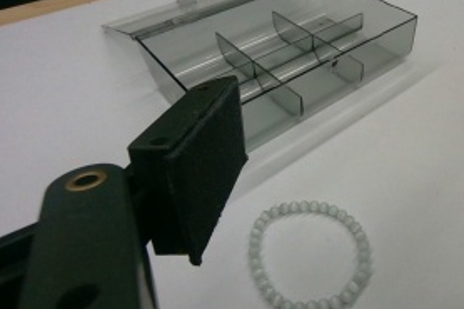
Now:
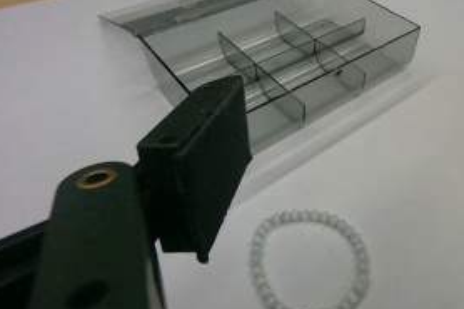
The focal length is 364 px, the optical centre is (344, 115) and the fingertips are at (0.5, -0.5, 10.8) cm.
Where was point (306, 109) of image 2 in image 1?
[303, 102]
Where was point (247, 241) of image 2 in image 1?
[246, 233]
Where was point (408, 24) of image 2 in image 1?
[404, 14]
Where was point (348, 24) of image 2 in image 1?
[345, 19]
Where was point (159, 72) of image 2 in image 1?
[159, 75]
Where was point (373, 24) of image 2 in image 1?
[370, 17]
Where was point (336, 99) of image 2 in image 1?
[334, 92]
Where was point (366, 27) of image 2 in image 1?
[364, 22]
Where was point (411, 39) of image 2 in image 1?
[408, 29]
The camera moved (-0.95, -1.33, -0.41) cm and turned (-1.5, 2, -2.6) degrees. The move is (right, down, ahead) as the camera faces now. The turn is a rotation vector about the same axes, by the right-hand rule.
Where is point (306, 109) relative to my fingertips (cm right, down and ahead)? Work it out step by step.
Match in image 1: (303, 102)
Lens distortion: small
Without the rotation = (303, 102) rotated by (1.5, -2, 2.6) degrees = (291, 90)
Parallax in y = 90 - 109 = -19 px
Pixels from centre = 90 - 115 = -25 px
Depth = (focal length × move down - pixels from centre × move ahead) / parallax = (364 × (-1.33) - (-25) × (-0.41)) / (-19) = (-484.12 - 10.25) / (-19) = -494.37 / (-19) = 26.0 cm
Right of the camera = (x - centre x) × depth / focal length = (306 - 344) × 26.0 / 364 = -2.7 cm
Down from the camera = (y - centre y) × depth / focal length = (109 - 115) × 26.0 / 364 = -0.4 cm
From the fingertips = (right, down, depth) - fingertips = (-2.7, -0.4, 26.0) - (0.5, -0.5, 10.8) = (-3.2, 0.1, 15.2) cm
Between the fingers? no
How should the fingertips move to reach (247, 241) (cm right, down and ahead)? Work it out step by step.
Match in image 1: (246, 233)
Lens distortion: small
Without the rotation = (246, 233) rotated by (1.5, -2, 2.6) degrees = (228, 219)
Parallax in y = 219 - 241 = -22 px
Pixels from centre = 219 - 115 = 104 px
Depth = (focal length × move down - pixels from centre × move ahead) / parallax = (364 × (-1.33) - 104 × (-0.41)) / (-22) = (-484.12 - (-42.64)) / (-22) = -441.48 / (-22) = 20.1 cm
Right of the camera = (x - centre x) × depth / focal length = (247 - 344) × 20.1 / 364 = -5.4 cm
Down from the camera = (y - centre y) × depth / focal length = (241 - 115) × 20.1 / 364 = 7.0 cm
From the fingertips = (right, down, depth) - fingertips = (-5.4, 7.0, 20.1) - (0.5, -0.5, 10.8) = (-5.9, 7.5, 9.3) cm
Between the fingers? no
